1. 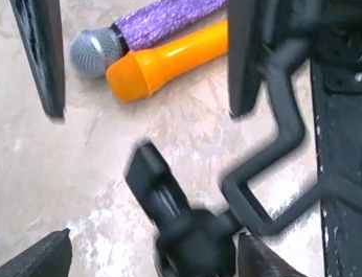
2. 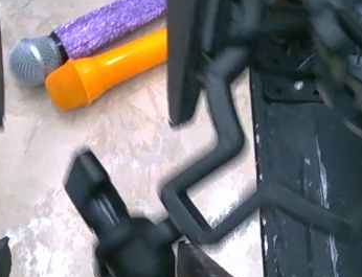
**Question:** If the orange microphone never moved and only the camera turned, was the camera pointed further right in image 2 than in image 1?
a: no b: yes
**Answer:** b: yes

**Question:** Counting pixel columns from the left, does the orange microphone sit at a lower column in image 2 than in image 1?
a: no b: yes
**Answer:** b: yes

